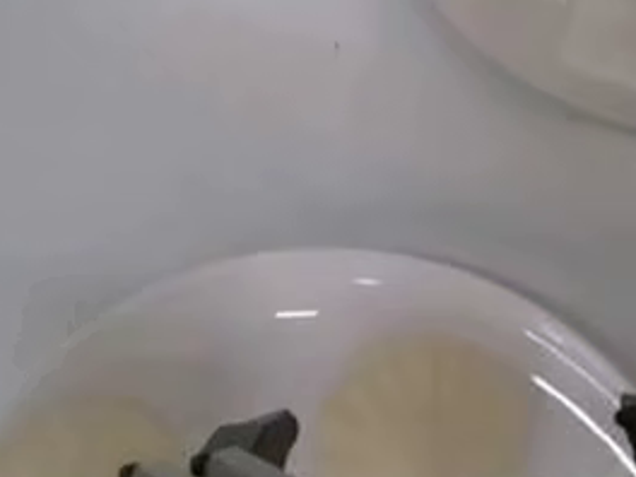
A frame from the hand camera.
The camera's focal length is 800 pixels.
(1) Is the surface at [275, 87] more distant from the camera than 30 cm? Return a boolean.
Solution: true
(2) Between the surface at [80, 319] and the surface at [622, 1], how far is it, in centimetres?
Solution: around 24.3 cm
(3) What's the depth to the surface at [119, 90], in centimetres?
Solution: around 35.8 cm
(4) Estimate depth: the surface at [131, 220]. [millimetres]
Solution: around 347 mm
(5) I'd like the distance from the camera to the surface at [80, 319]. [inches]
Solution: around 13.4 in
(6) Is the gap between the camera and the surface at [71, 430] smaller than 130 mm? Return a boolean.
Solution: false
